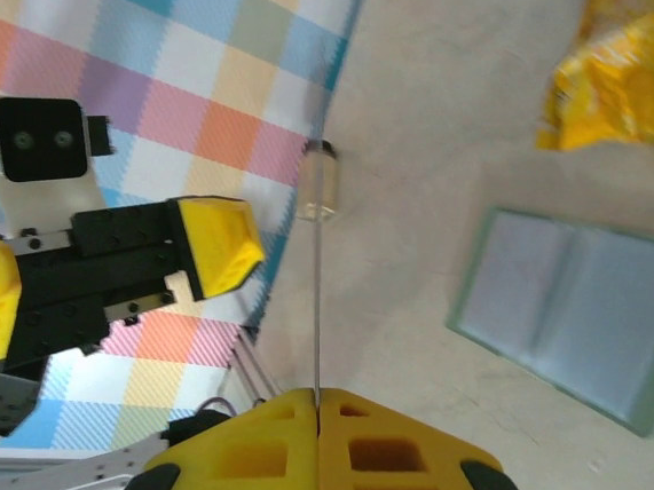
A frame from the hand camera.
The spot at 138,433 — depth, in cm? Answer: Approximately 76.5 cm.
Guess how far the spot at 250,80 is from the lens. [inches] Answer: The spot at 250,80 sits about 28.0 in away.
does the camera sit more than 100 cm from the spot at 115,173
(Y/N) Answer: N
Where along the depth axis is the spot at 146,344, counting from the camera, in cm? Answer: 73.8 cm, roughly.
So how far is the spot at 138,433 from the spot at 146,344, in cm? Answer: It's about 16.6 cm.
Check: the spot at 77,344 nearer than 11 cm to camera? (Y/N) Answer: N
